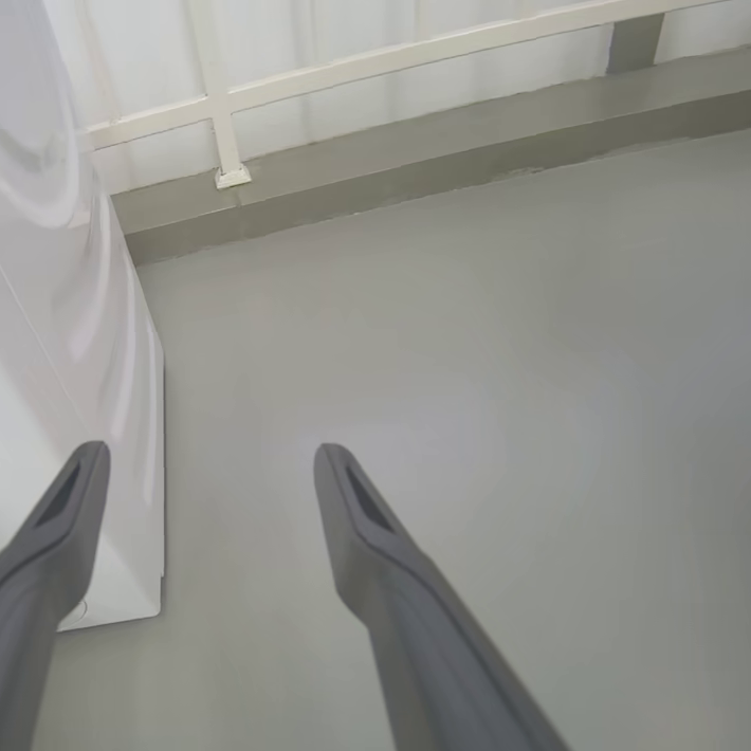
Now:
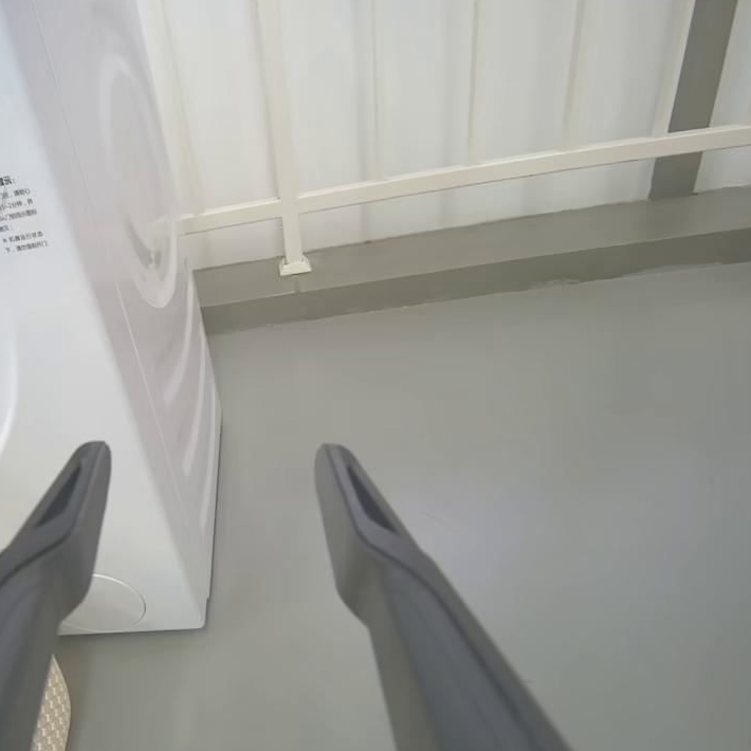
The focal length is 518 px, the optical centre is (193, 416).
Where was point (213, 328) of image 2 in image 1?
[143, 258]
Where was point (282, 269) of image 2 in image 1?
[219, 181]
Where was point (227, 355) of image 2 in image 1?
[163, 288]
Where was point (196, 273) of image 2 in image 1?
[116, 195]
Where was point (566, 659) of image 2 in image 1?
[575, 603]
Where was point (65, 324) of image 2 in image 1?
out of view
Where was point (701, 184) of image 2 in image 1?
[661, 54]
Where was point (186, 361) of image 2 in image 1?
[104, 297]
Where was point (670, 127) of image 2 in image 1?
out of view
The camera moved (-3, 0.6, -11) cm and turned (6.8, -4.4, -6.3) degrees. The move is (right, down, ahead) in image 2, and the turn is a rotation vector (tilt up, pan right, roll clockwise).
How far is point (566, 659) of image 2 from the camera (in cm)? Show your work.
Match in image 1: (575, 603)
Lens distortion: too large to triangulate
Depth ≈ 48.2 cm
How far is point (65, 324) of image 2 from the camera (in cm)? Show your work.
Match in image 1: out of view, so can't triangulate
Depth ≈ 36.7 cm
